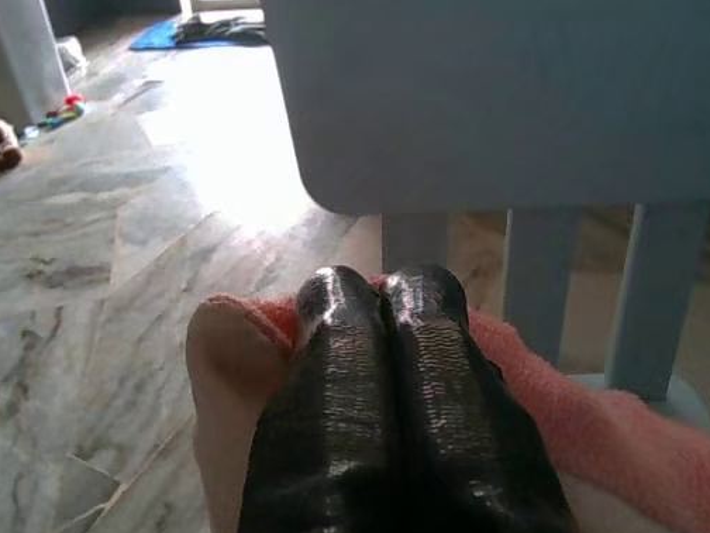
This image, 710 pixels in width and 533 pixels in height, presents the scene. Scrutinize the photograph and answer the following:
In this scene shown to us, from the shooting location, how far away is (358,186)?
398 millimetres

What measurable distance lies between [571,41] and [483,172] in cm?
9.6

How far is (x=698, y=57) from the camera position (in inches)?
14.29

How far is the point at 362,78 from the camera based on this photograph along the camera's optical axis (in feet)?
1.20

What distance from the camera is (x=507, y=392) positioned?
0.07 m

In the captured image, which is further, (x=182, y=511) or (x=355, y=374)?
(x=182, y=511)

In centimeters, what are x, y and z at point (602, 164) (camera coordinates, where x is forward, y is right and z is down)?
(39.4, 16.8, -6.9)

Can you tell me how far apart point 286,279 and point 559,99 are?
2.593ft

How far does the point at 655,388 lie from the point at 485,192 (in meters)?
0.24

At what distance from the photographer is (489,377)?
6.7 centimetres

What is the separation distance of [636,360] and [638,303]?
54 mm

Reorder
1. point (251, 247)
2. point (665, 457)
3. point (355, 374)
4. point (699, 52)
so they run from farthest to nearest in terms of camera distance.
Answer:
point (251, 247) → point (699, 52) → point (665, 457) → point (355, 374)

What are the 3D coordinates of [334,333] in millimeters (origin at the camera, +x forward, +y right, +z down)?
(73, -3, 9)

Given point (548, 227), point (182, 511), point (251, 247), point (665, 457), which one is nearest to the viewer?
point (665, 457)

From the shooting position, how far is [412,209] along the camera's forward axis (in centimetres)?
40.7

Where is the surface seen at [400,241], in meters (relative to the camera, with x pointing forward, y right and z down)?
(0.421, 0.033, -0.018)

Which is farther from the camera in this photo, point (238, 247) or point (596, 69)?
point (238, 247)

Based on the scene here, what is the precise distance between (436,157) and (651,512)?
0.32 meters

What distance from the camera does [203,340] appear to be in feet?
0.35

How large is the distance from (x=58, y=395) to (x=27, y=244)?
0.48m

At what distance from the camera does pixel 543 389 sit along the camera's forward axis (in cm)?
10.1

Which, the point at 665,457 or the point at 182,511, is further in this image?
the point at 182,511

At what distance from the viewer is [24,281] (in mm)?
1130
